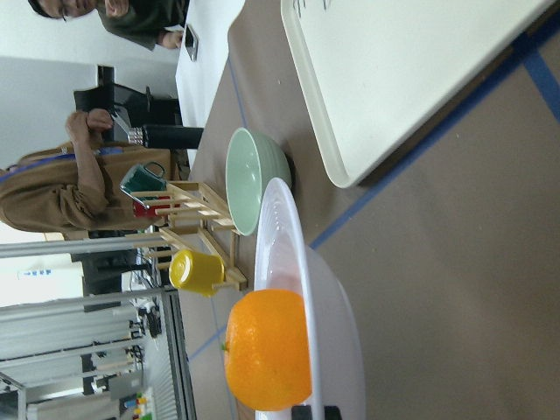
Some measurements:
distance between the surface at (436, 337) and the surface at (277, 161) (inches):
10.6
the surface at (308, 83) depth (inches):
18.6
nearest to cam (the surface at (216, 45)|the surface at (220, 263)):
surface at (220, 263)
